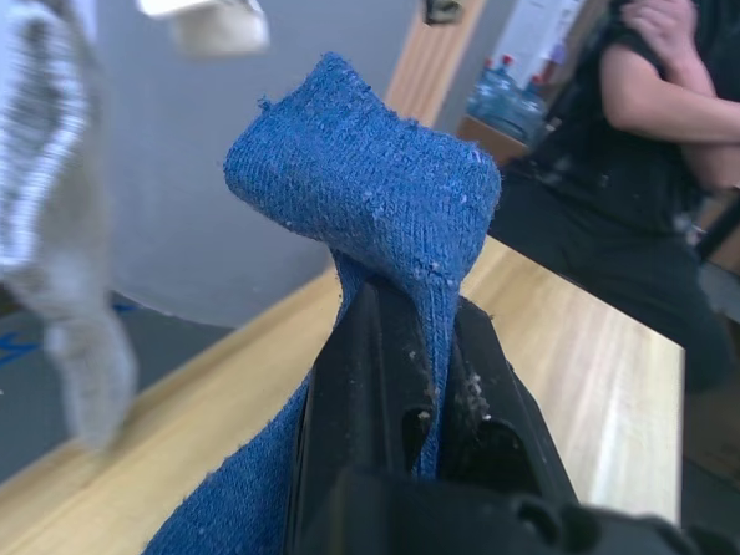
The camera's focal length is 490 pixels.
Camera distance of the surface at [682, 258]?
Answer:
approx. 90 centimeters
Looking at this photo, what's the depth of the surface at [601, 319]?
Answer:
approx. 41 centimeters
As seen in the photo, which lies farther from the camera: the surface at [522, 408] or the surface at [577, 227]?
Answer:
the surface at [577, 227]
Is the surface at [640, 493] less than 19 centimeters from the camera? True or false?
Answer:
false
I need the actual distance from the surface at [460, 222] to the surface at [577, 227], not the on-screen one.
Answer:
approx. 91 centimeters
How far is the surface at [460, 222] from where the picture was taken?
Answer:
approx. 8 centimeters
Could you work out the distance between the surface at [601, 319] and the surface at [522, 408]?
Answer:
approx. 38 centimeters
Depth reading at the surface at [446, 273]?
Answer:
approx. 8 centimeters
